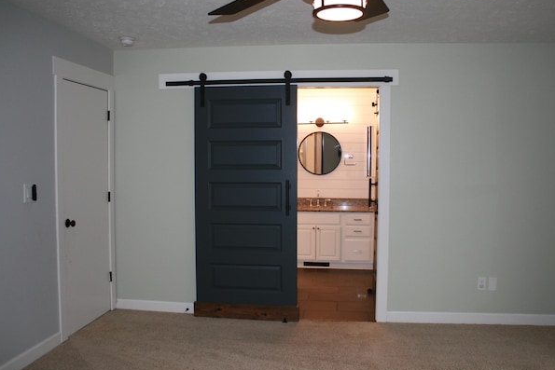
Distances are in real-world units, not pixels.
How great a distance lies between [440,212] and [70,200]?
10.1 feet

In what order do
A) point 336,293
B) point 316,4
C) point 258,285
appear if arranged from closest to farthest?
point 316,4
point 258,285
point 336,293

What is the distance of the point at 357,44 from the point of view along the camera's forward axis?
12.0 ft

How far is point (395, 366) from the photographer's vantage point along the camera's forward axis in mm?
2906

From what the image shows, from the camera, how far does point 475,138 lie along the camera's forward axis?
11.8 feet

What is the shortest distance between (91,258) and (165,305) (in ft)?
2.62

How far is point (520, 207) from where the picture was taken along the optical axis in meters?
3.60

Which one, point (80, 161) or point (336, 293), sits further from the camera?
point (336, 293)

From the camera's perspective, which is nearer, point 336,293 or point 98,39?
point 98,39

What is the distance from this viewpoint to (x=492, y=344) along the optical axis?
3251mm

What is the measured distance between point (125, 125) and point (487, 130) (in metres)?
3.22

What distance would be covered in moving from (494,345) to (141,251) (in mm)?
3101

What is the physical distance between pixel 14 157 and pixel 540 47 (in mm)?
4134

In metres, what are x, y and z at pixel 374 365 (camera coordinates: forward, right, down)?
(2.92, 0.68, 1.26)

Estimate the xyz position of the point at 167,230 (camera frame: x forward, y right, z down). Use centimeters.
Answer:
(390, -102, 42)

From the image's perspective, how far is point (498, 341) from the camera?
10.8 ft

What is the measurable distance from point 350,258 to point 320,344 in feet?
7.28

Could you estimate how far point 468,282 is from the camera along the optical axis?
3655 mm

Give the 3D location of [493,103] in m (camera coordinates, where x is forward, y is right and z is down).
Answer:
(3.57, 1.84, -0.69)

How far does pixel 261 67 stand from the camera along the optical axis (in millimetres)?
3734

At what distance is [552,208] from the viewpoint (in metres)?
3.58

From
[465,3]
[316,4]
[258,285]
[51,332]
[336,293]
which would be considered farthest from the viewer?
[336,293]

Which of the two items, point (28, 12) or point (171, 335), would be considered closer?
point (28, 12)
